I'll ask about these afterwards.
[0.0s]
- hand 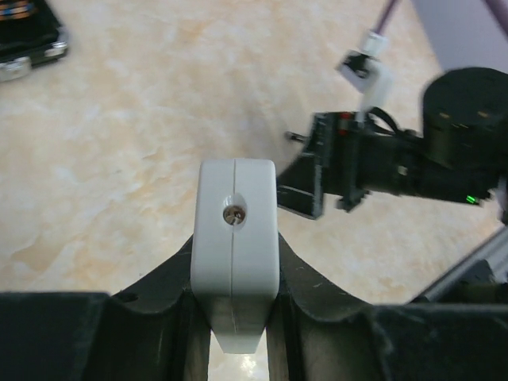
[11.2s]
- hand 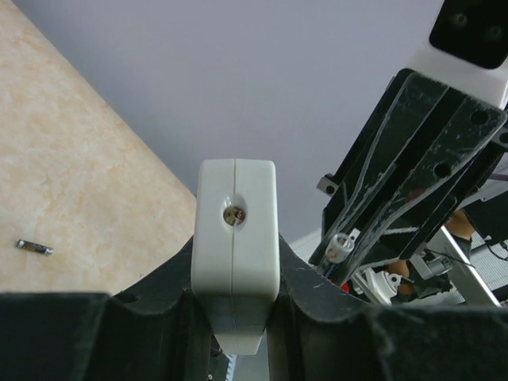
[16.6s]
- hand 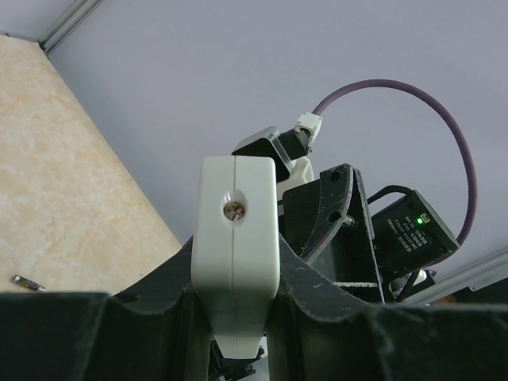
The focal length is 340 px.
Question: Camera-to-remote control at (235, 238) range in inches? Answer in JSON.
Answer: {"answer_in": 3.0}

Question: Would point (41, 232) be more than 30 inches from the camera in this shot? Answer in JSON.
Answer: {"answer": false}

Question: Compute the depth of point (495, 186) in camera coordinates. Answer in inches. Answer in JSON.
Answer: {"answer_in": 29.7}

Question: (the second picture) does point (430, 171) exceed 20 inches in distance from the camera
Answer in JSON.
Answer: {"answer": false}

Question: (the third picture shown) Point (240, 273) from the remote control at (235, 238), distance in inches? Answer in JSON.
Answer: {"answer_in": 0.3}

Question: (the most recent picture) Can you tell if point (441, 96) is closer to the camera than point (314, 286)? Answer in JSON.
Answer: {"answer": false}

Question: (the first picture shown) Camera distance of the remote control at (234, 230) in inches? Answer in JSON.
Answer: {"answer_in": 3.3}

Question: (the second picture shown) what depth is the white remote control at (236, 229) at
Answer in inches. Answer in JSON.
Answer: {"answer_in": 3.2}

